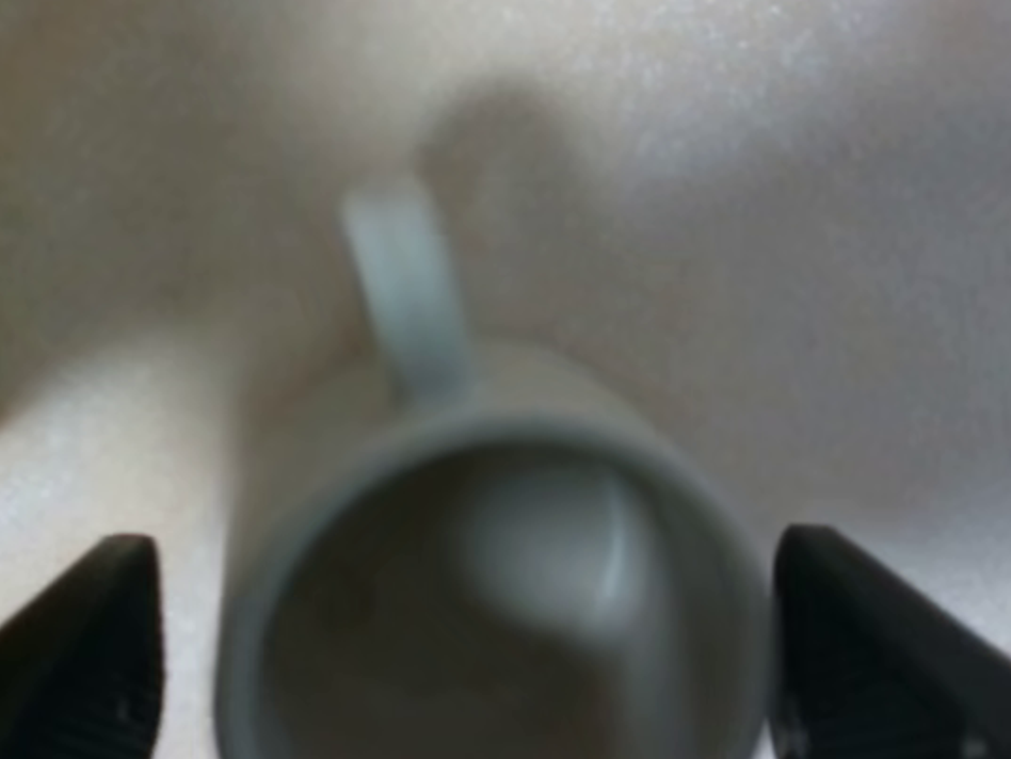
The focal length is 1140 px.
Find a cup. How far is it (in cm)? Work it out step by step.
Location: (486, 579)
Edges: (249, 482), (705, 482)
Span in the image = 705 - 249 = 456 px
Actual span ≈ 5.7 cm
Depth = focal length × actual span / span in the image = 1140 × 5.7 / 456 = 14.2 cm
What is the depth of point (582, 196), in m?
0.137
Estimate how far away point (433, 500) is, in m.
0.141
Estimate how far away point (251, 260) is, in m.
0.138
